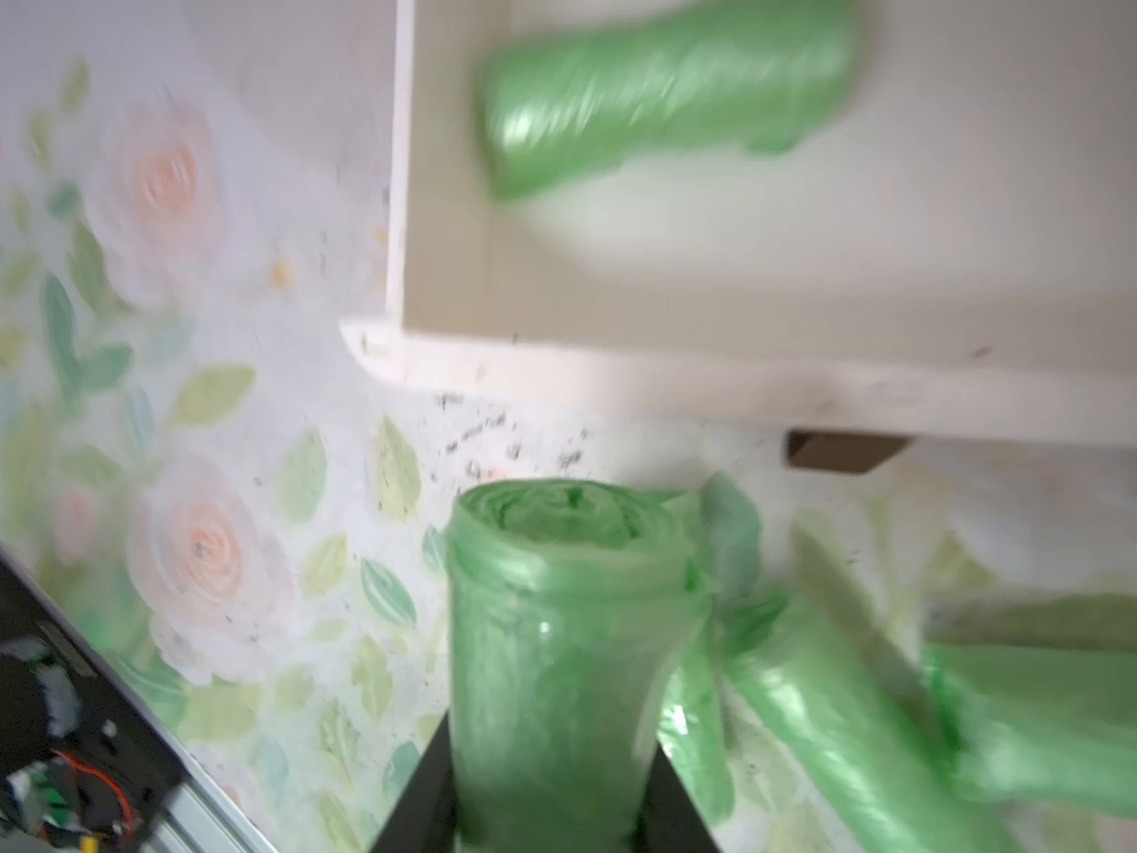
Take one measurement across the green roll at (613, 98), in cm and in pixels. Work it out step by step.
True size: about 10.8 cm
Opposite edges: (477, 122), (856, 56)
Apparent size = sqrt((856 - 477)^2 + (122 - 56)^2) = 385 px
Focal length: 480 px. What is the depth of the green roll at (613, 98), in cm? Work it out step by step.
Depth = focal length * true size / apparent size = 480 * 10.8 / 385 = 13.5 cm
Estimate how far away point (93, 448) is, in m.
0.262
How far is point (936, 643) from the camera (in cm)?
16.3
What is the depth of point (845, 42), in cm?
12.6
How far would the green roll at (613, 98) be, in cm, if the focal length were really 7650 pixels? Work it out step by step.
Depth = focal length * true size / apparent size = 7650 * 10.8 / 385 = 214.6 cm
